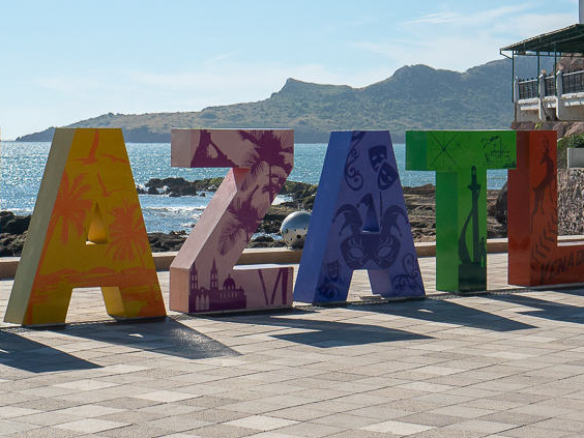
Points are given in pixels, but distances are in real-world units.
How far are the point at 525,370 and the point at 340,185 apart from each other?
446cm

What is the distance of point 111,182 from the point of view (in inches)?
464

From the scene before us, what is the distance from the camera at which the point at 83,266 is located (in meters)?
11.6

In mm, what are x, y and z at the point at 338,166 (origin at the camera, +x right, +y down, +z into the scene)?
(540, -618, 13276)

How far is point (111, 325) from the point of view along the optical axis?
11.6 m

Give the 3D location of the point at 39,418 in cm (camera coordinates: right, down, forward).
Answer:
(-165, 130, 739)

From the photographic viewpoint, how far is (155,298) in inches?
472

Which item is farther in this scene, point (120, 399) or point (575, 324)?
point (575, 324)

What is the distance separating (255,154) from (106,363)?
12.9 feet

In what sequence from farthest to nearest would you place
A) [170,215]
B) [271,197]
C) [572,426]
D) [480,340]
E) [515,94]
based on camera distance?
[170,215] > [515,94] > [271,197] > [480,340] > [572,426]

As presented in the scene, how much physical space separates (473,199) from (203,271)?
151 inches

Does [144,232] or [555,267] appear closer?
[144,232]

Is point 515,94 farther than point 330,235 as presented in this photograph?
Yes

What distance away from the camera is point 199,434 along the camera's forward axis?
23.0 feet

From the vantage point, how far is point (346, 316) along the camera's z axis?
12384mm

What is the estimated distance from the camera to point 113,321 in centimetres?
1179

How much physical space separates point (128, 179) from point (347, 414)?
5146mm

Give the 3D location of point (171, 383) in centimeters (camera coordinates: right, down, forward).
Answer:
(-92, 125, 863)

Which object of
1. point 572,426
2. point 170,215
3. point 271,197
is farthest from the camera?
point 170,215

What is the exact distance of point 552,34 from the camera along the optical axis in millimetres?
41354

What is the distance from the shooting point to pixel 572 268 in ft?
49.6

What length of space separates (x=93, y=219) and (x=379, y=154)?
11.8 feet

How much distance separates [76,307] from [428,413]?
6339 millimetres
